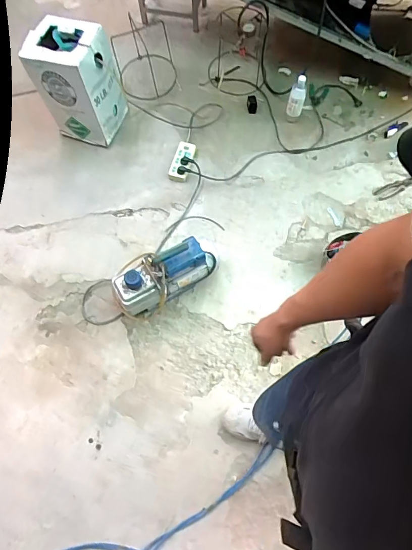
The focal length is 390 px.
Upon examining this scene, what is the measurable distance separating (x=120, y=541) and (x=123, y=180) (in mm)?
1268

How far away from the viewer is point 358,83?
5.517 ft

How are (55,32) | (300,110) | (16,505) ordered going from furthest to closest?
(300,110)
(55,32)
(16,505)

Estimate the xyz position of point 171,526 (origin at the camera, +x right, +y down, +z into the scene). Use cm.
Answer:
(-10.5, 76.4, 117.1)

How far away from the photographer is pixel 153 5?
5.956 feet

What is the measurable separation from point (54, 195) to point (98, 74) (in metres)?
0.488

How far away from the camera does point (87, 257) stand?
1473 millimetres

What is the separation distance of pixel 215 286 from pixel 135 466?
65.2cm

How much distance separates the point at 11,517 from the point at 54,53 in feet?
4.939

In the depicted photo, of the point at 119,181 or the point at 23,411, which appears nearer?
the point at 23,411

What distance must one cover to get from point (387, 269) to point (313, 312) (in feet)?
0.485

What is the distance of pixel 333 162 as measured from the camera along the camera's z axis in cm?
162.4

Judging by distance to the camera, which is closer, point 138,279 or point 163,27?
point 138,279

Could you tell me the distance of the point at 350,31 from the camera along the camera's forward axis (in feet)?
5.083

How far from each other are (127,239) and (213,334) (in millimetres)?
500

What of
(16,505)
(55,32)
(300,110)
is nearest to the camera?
(16,505)

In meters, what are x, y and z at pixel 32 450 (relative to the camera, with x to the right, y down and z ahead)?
(-0.553, 0.558, 1.226)

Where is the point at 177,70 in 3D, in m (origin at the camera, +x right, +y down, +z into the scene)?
(-0.130, -0.934, 1.763)

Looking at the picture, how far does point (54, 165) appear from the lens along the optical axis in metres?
1.531

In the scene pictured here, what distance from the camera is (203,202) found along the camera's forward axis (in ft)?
5.210

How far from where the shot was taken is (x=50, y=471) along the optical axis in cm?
121.1

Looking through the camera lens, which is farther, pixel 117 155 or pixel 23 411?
pixel 117 155

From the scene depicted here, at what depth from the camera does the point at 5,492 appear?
46.72 inches
